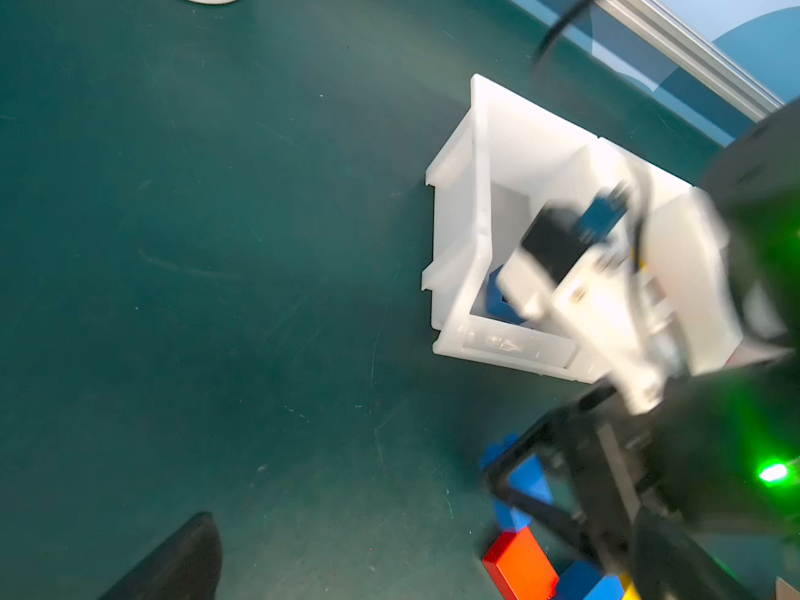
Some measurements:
- Which lateral direction decreases the gripper's distance from the red lego near (519, 567)?
- right
- Say left or right: where is the gripper relative to the blue lego near (589, 593) in the picture?
- left
